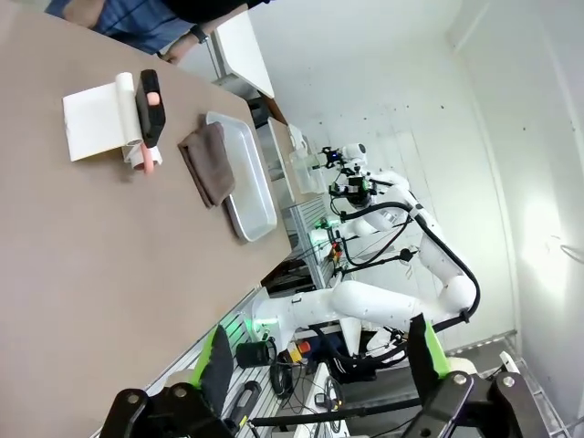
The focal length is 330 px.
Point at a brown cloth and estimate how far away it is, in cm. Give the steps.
Position in the image: (203, 152)
Edges: (197, 130), (226, 196)
Span in pixels = sqrt((226 - 197)^2 + (196 - 130)^2) = 72 px
Physical span: about 17.2 cm
Depth = focal length * physical span / span in pixels = 330 * 17.2 / 72 = 78.8 cm
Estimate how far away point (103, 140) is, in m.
0.402
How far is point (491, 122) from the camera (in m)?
2.922
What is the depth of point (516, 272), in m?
3.230
